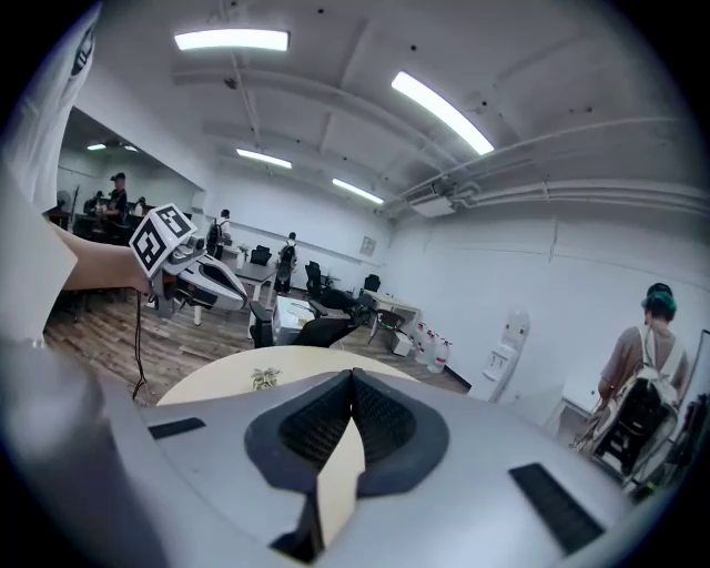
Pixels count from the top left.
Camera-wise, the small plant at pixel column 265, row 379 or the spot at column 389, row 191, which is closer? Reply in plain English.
Should be the small plant at pixel column 265, row 379.
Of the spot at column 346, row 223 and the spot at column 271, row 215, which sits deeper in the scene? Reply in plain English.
I'd go with the spot at column 346, row 223.
